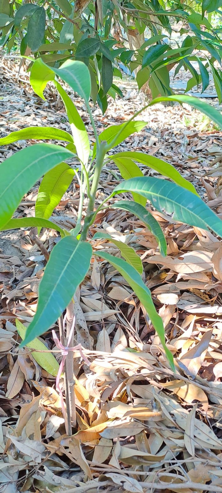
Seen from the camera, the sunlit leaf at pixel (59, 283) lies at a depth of 59.9 centimetres.
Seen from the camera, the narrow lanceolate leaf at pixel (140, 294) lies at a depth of 68.0 centimetres.
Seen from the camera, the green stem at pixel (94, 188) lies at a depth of 69.4 centimetres.
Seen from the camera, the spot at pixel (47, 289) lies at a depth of 59.4 centimetres.
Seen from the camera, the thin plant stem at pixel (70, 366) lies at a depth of 83.4 centimetres.
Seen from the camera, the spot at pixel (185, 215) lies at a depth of 66.6 centimetres.
